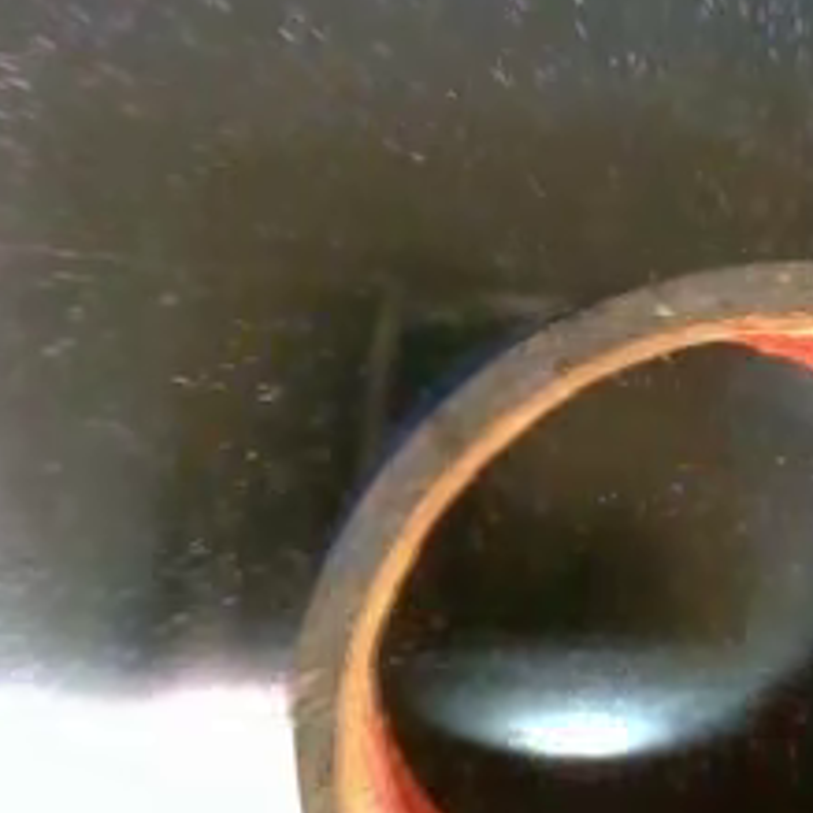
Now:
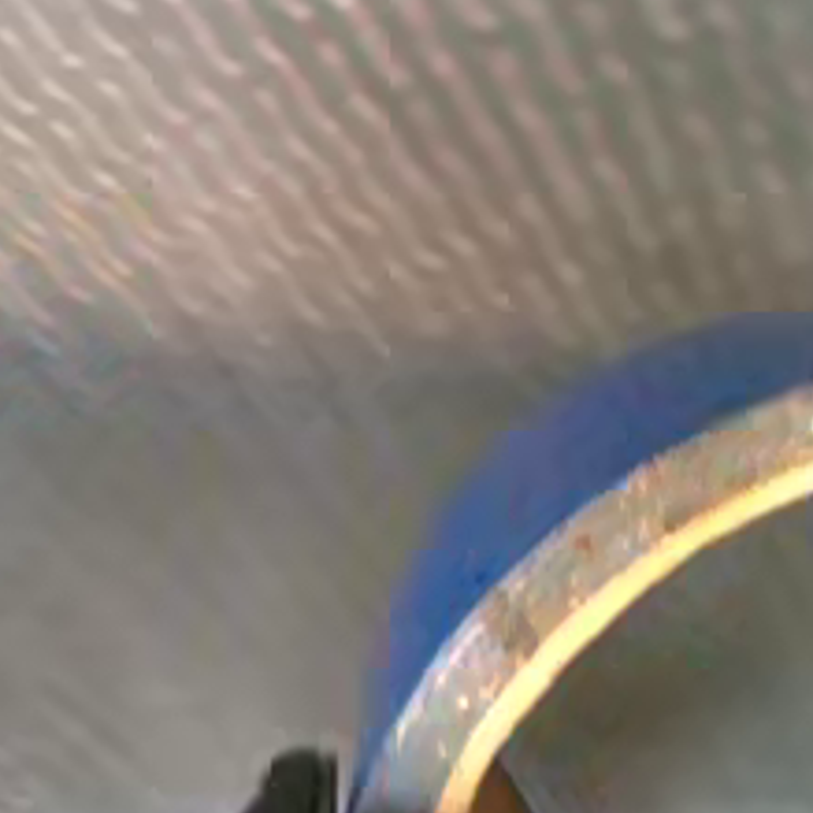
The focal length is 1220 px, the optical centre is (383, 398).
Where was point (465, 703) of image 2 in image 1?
moved
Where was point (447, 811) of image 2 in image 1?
moved
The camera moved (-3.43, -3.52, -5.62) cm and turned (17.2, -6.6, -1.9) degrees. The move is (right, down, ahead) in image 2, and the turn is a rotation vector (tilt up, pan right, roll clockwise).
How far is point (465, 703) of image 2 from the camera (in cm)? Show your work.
Same point in image 1: it moved, so can't triangulate
Depth ~ 7.7 cm
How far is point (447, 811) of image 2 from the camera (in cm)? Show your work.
Same point in image 1: it moved, so can't triangulate
Depth ~ 7.8 cm
